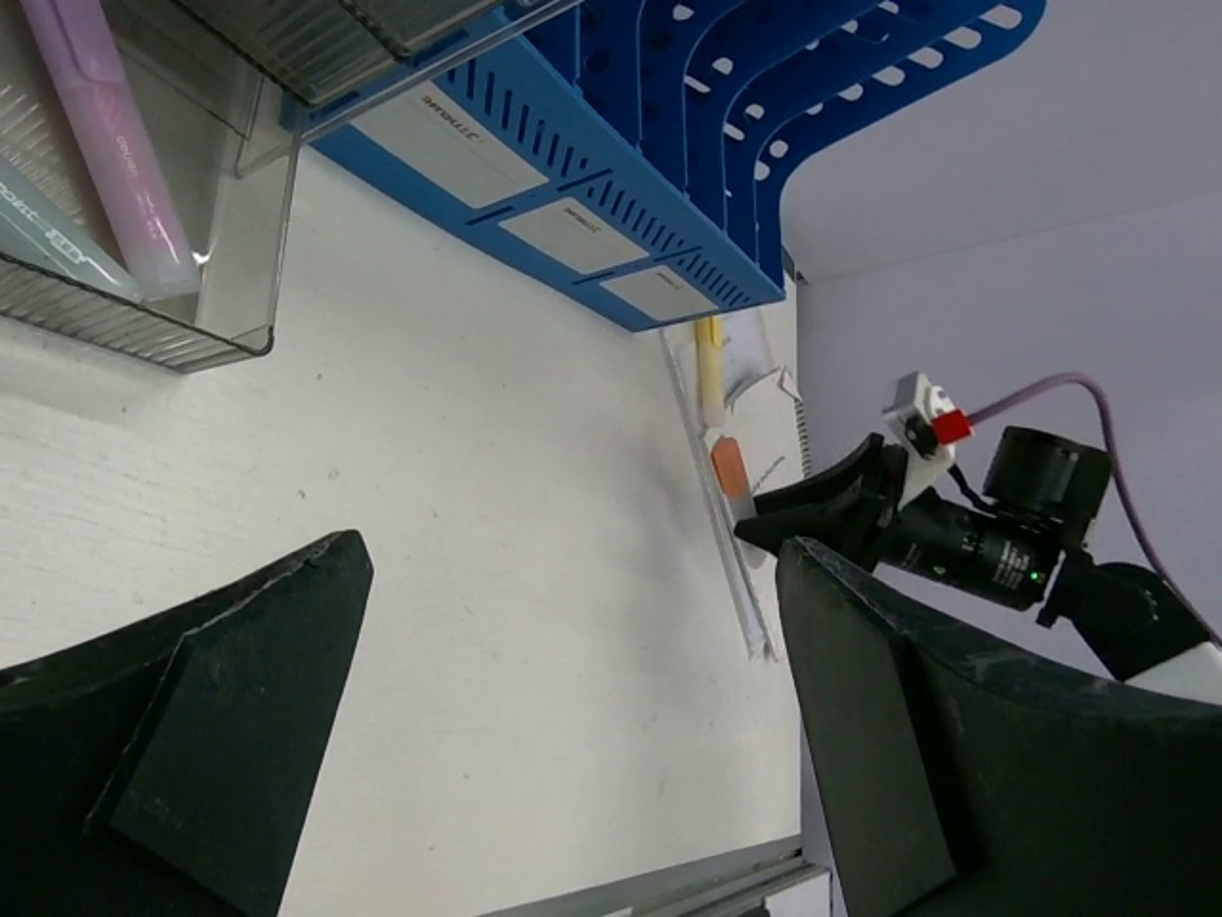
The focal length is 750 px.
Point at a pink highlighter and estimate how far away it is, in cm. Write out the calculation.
Position in the image: (73, 37)
Opposite edges: (84, 156), (146, 131)
Span in pixels = √((146 - 84)² + (156 - 131)²) = 67 px
True span ≈ 2.2 cm
Depth = focal length · true span / span in pixels = 750 · 2.2 / 67 = 24.6 cm
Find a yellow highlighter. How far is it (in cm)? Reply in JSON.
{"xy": [711, 342], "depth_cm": 68.5}
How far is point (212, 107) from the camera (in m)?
0.306
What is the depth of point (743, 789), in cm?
68.5
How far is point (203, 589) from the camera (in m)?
0.289
